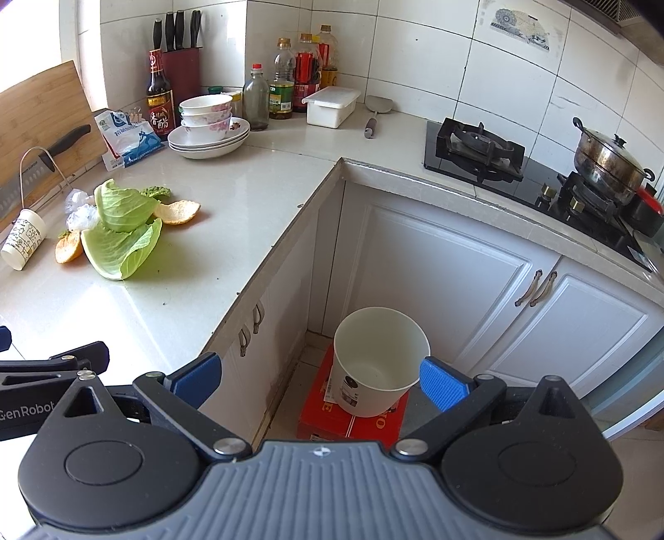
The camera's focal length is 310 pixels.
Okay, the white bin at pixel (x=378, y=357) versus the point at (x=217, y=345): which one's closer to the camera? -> point at (x=217, y=345)
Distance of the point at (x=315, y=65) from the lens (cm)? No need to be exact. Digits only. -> 74
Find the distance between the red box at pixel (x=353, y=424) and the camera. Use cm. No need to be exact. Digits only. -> 85
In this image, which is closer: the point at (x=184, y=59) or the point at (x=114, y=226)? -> point at (x=114, y=226)
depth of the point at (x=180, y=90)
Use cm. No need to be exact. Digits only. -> 62
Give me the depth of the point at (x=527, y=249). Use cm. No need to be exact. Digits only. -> 64
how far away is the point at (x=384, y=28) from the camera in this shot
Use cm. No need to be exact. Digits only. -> 76
